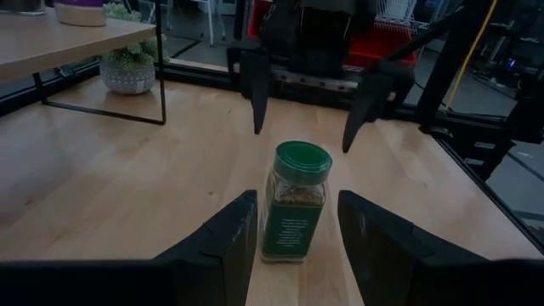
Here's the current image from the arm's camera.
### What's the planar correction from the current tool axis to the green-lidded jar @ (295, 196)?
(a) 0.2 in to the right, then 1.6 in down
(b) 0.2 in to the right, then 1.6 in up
a

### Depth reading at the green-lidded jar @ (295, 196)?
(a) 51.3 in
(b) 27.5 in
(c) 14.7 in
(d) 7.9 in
d

